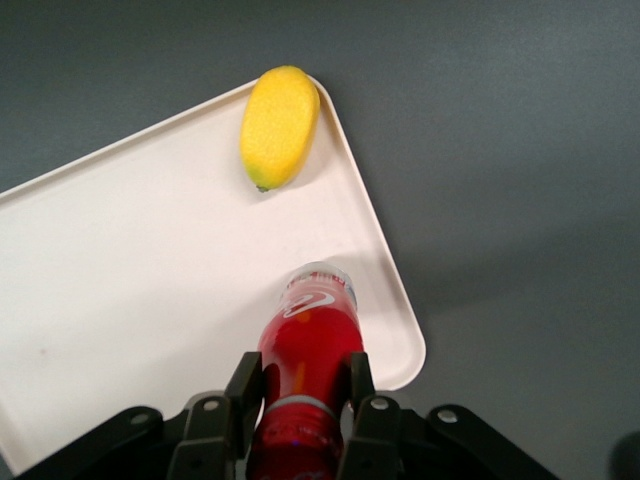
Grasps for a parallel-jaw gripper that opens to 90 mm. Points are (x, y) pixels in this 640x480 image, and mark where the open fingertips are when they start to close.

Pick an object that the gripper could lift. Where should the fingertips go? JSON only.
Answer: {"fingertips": [[235, 118], [327, 150]]}

